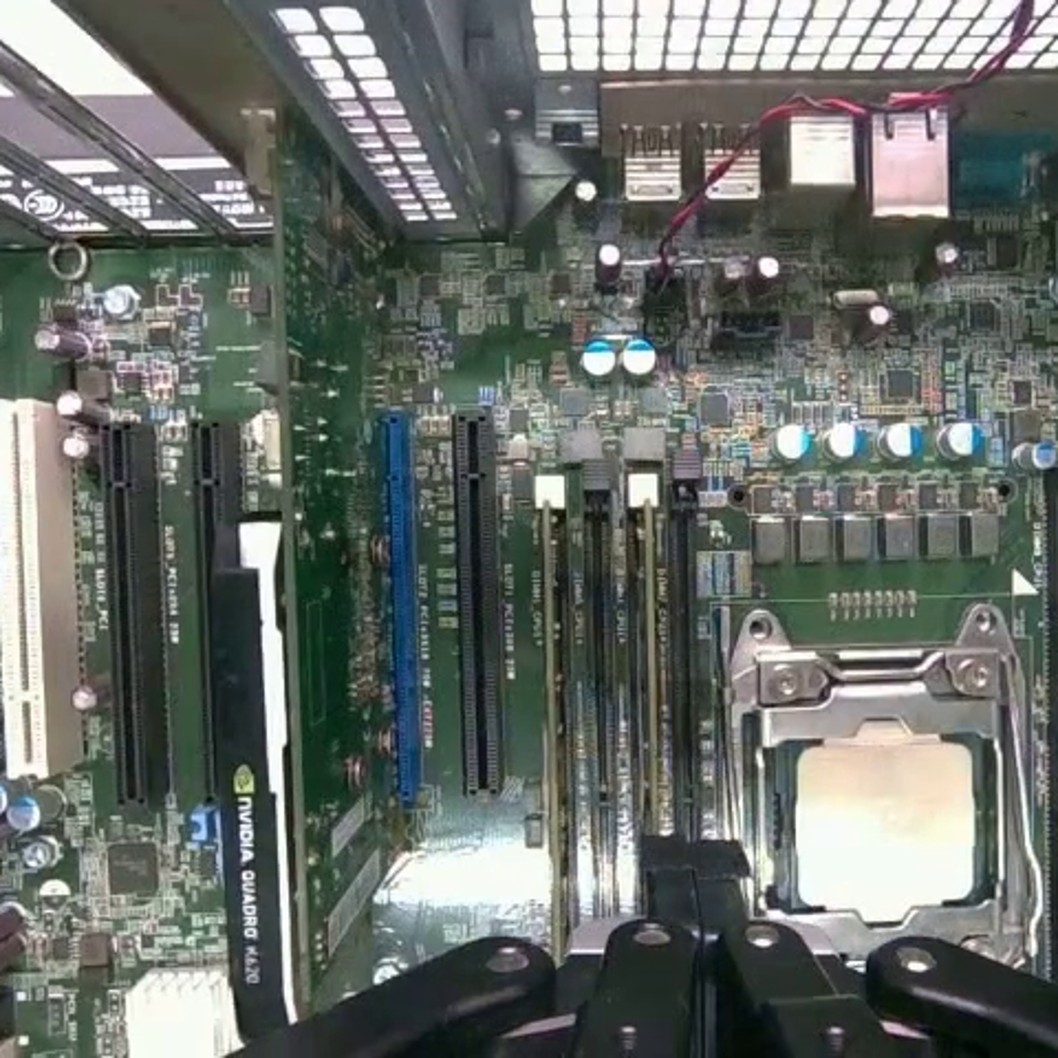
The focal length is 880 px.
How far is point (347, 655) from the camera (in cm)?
16.4
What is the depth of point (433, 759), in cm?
21.3
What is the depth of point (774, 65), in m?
0.172
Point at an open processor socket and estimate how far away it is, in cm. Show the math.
Location: (878, 829)
Edges: (736, 791), (1025, 782)
Size in pixels = √((1025 − 736)² + (791 − 782)²) = 289 px
Physical size ≈ 7.2 cm
Distance = focal length × physical size / size in pixels = 880 × 7.2 / 289 = 21.9 cm
